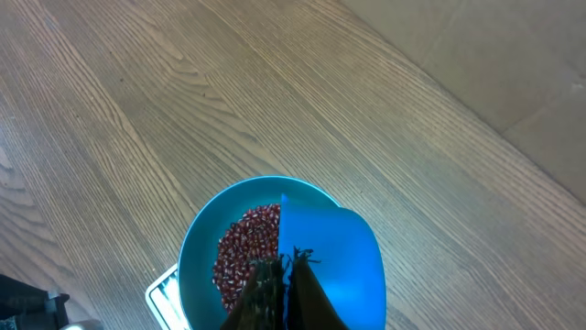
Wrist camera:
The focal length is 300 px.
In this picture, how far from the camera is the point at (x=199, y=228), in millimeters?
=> 284 millimeters
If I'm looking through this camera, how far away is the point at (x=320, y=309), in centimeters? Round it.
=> 6 centimeters
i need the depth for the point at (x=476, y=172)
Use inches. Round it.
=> 15 inches
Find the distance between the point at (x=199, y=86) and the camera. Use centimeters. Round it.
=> 44 centimeters
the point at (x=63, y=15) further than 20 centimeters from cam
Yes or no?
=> yes
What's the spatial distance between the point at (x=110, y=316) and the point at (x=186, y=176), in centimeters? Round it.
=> 19 centimeters
